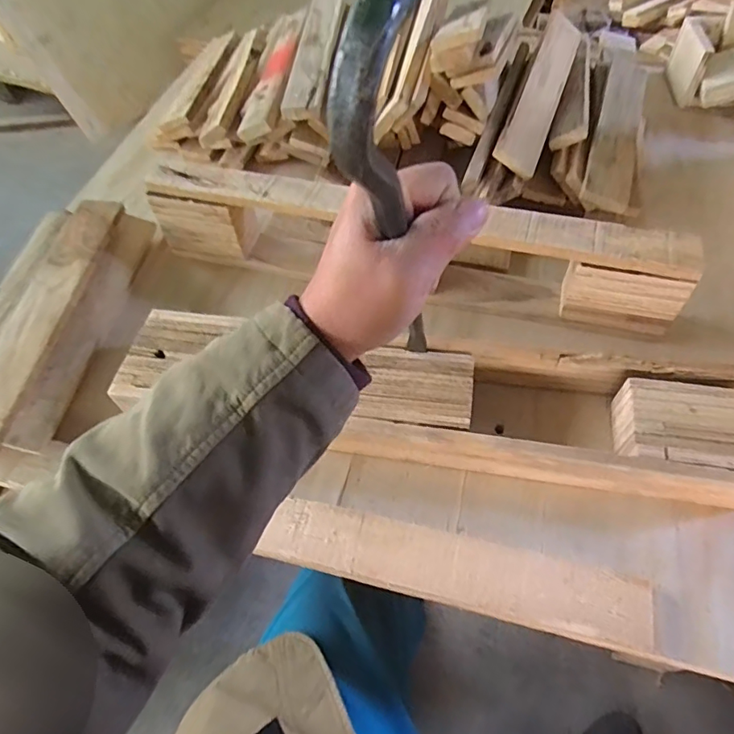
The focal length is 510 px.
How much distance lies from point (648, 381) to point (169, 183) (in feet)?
1.995

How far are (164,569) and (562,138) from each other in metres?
0.703

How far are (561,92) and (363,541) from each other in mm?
690

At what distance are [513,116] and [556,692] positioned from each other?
0.968 metres

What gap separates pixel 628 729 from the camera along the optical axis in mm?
851

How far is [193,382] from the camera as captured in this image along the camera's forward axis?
282 mm

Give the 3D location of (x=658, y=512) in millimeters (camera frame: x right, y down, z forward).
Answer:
(284, 141, 495)

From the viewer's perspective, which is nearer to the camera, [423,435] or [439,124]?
[423,435]

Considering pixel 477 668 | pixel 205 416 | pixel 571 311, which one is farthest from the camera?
pixel 477 668

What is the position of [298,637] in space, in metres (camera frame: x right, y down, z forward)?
(-0.071, 0.281, 0.528)

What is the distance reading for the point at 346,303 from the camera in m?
0.267

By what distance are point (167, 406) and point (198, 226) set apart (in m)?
0.471

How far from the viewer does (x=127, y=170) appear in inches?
34.84

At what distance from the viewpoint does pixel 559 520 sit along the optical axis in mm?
499

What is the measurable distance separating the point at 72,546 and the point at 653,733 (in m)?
1.074

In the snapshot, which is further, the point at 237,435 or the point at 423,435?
the point at 423,435

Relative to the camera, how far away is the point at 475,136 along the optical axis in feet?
2.267

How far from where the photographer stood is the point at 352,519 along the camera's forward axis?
50.1 cm

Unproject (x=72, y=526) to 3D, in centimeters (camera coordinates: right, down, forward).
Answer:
(-14.9, 8.1, 25.8)

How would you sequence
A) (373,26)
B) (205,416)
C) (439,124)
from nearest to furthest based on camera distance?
(373,26) → (205,416) → (439,124)

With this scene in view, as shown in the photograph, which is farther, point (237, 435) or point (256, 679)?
point (256, 679)

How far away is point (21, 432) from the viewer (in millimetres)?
579

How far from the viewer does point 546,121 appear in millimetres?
709
